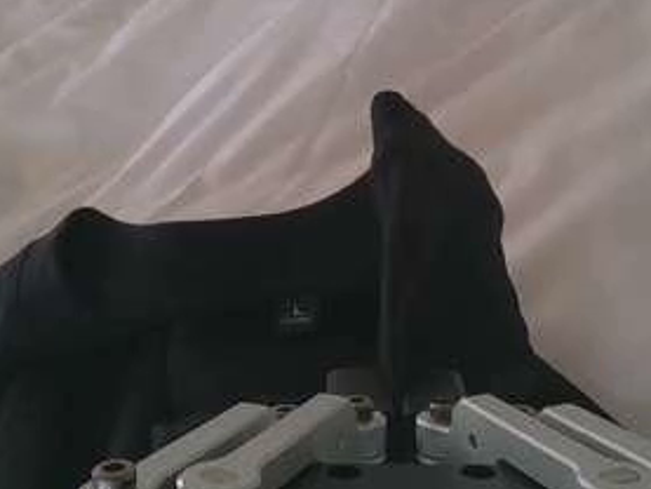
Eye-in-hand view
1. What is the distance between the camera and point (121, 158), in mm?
approximately 502 mm
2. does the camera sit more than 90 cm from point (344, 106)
no
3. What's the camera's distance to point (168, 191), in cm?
approximately 45.5 cm
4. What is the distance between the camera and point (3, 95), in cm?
approximately 58.5 cm
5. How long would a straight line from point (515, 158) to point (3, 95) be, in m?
approximately 0.358 m
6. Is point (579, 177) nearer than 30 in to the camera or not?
yes
